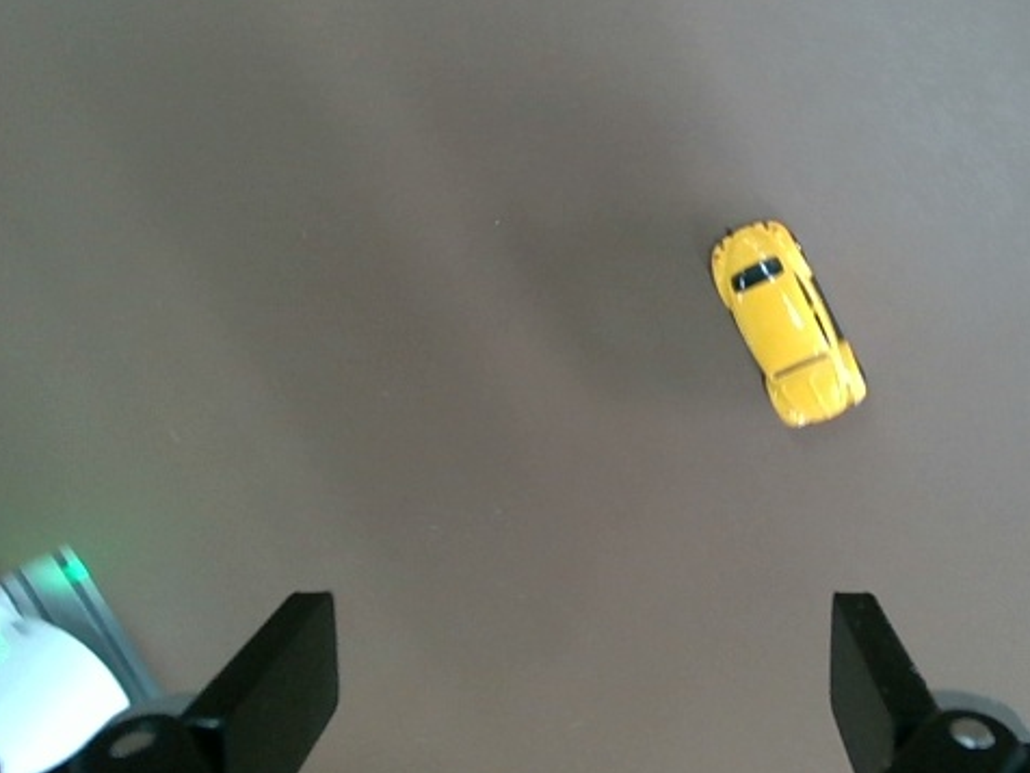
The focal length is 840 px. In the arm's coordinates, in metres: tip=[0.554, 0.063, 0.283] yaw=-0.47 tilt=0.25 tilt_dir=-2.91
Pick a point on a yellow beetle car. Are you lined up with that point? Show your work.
Yellow beetle car: at (764, 280)
Where the gripper would land: (719, 283)
Error right in the image: about 0.023 m
Error up in the image: about 0.004 m
Image right, in the arm's axes = (cos(yaw), sin(yaw)) = (cos(-0.47), sin(-0.47)) = (0.892, -0.453)
Image up, in the arm's axes = (-sin(yaw), cos(yaw)) = (0.453, 0.892)
Move = error right * image right + error up * image up = 0.023 * (0.892, -0.453) + 0.004 * (0.453, 0.892) = (0.022, -0.007) m
New position = tip + move = (0.554, 0.063) + (0.022, -0.007) = (0.576, 0.056) m
Distance to move = sqrt(0.022^2 + (-0.007)^2) = 0.023 m
Lined up (within 0.02 m)? 0.023 >= 0.02, so no
